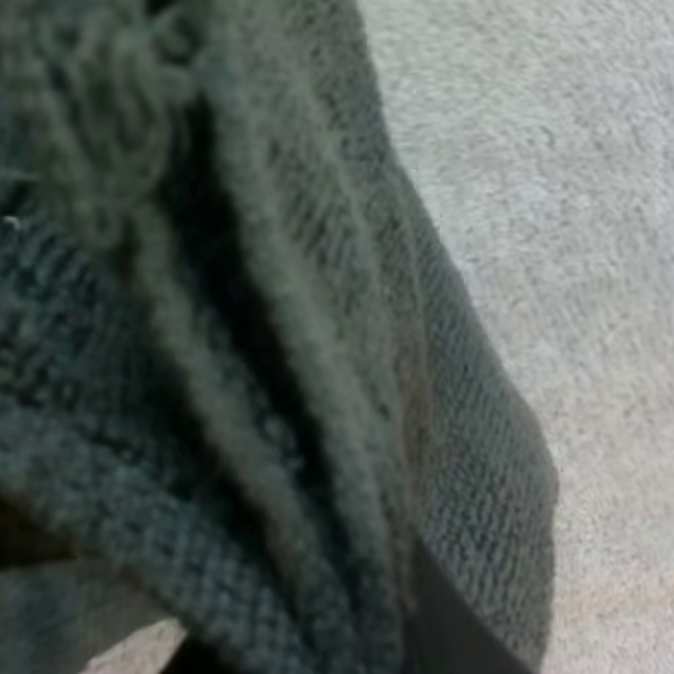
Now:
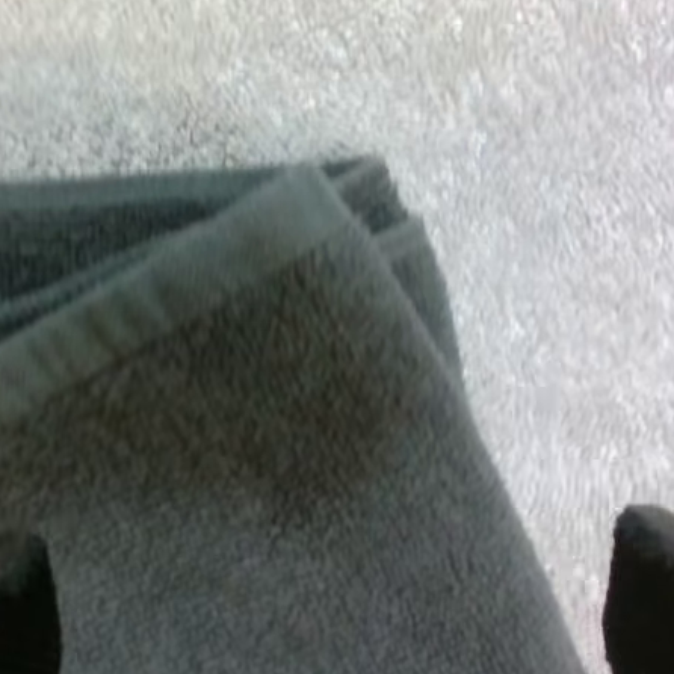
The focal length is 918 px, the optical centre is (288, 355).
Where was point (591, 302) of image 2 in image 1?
[454, 28]
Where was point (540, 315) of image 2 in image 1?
[401, 47]
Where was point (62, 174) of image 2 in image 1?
out of view
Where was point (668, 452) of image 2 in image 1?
[545, 183]
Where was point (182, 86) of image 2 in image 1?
out of view
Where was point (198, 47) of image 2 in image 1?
out of view
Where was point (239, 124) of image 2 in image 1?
out of view
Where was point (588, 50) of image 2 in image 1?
out of view
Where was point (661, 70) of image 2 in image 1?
out of view
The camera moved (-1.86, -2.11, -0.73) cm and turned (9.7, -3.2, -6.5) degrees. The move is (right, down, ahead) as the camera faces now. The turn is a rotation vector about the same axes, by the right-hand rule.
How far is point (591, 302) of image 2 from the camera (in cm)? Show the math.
In image 1: (454, 28)
Lens distortion: small
Corrected for the turn = (454, 28) rotated by (-9.7, 3.2, 6.5) degrees = (526, 214)
Disparity in y = 214 - 302 = -88 px
Pixels from centre = 214 - 355 = -141 px
Depth = (focal length × move down - pixels from centre × move ahead) / disparity = (918 × (-2.11) - (-141) × (-0.73)) / (-88) = (-1936.98 - 102.93) / (-88) = -2039.91 / (-88) = 23.2 cm
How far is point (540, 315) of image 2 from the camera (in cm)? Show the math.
In image 1: (401, 47)
Lens distortion: small
Corrected for the turn = (401, 47) rotated by (-9.7, 3.2, 6.5) degrees = (473, 227)
Disparity in y = 227 - 315 = -88 px
Pixels from centre = 227 - 355 = -128 px
Depth = (focal length × move down - pixels from centre × move ahead) / disparity = (918 × (-2.11) - (-128) × (-0.73)) / (-88) = (-1936.98 - 93.44) / (-88) = -2030.42 / (-88) = 23.1 cm
